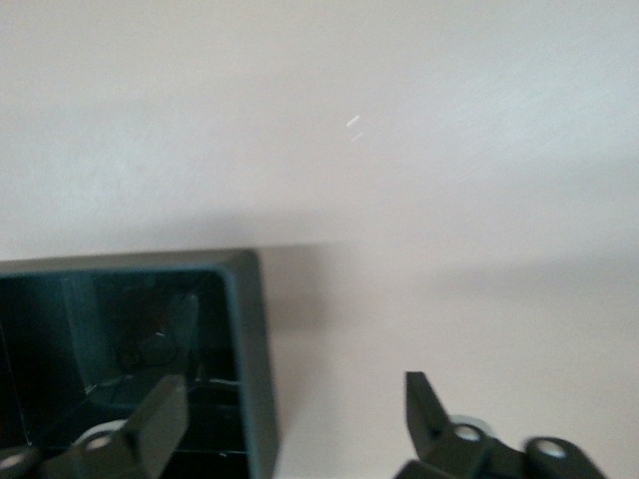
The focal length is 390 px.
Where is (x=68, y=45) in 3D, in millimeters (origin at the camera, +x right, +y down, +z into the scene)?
(-233, -180, 351)

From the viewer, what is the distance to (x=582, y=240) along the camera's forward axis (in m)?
0.328

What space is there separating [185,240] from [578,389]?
392 millimetres

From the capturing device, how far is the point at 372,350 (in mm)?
372

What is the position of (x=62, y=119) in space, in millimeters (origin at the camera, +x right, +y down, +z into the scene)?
(-247, -116, 364)

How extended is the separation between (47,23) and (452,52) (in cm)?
36.3

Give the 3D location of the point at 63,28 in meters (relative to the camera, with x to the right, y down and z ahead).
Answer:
(-0.236, -0.194, 0.349)

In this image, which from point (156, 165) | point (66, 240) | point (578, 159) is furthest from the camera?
point (66, 240)

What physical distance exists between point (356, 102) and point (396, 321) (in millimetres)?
202

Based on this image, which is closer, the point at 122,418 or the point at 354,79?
the point at 354,79

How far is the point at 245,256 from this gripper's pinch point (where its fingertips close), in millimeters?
184

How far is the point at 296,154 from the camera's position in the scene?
0.348m

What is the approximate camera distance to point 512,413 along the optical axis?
36.4cm

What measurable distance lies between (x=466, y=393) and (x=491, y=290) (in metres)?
0.104

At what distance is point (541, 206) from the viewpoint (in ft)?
1.075

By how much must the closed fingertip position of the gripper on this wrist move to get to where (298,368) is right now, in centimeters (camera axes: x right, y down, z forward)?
(-1.3, 6.8, 22.2)

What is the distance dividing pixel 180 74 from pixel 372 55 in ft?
0.560

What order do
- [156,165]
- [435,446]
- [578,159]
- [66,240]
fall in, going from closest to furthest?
[435,446] < [578,159] < [156,165] < [66,240]

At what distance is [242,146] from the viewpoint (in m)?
0.351

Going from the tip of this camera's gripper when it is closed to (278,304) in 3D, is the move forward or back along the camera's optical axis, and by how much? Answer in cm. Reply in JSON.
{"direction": "forward", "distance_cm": 21.1}

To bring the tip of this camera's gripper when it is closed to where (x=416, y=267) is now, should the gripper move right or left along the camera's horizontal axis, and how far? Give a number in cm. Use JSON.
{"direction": "right", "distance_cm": 9.7}

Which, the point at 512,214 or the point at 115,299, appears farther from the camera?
the point at 115,299

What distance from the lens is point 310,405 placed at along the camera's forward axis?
0.391 metres

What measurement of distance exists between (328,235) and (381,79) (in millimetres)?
142

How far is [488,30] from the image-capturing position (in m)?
0.309

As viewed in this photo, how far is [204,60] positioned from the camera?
0.339 metres

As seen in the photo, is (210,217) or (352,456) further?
(352,456)
